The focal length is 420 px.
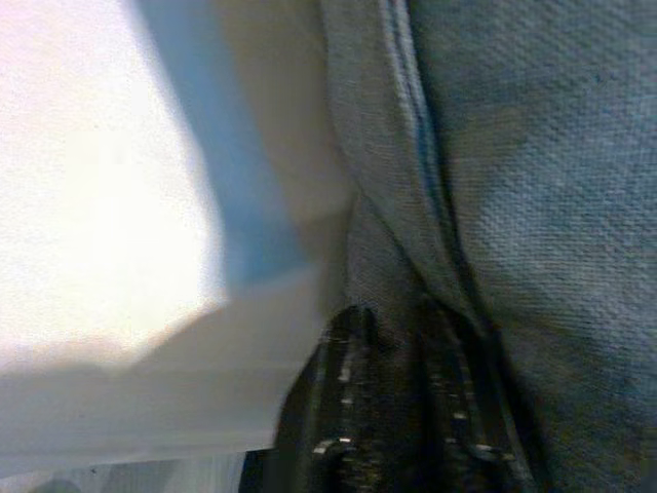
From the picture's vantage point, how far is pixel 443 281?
0.279ft

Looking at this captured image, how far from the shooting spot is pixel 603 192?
6.1 centimetres

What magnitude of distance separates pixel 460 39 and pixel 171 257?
8.1 cm

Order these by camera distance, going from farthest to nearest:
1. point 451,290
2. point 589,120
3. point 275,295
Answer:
1. point 275,295
2. point 451,290
3. point 589,120

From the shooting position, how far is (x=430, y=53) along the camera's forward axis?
2.64 inches

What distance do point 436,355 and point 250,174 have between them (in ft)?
0.195

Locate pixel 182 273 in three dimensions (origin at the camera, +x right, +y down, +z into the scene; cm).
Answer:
(-3.9, 0.6, 10.9)

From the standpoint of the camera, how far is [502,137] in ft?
0.214

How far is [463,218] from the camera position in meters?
0.072

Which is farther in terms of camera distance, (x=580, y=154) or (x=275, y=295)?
(x=275, y=295)

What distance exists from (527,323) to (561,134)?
0.105 ft

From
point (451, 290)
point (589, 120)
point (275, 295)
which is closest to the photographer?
point (589, 120)

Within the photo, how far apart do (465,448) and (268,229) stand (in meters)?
0.068

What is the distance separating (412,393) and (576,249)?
0.038m

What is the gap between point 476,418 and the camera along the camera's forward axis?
68 millimetres

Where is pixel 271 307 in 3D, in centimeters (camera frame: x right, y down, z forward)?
(-1.7, 1.6, 11.7)

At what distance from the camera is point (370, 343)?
8.6cm

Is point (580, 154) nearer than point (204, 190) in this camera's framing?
Yes

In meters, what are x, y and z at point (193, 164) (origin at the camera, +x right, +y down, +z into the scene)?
(-0.033, -0.020, 0.098)

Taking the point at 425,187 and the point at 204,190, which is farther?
the point at 204,190

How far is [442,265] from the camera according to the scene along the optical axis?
8.3 cm

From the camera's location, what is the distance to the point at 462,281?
0.080 metres

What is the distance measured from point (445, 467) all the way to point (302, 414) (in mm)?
24
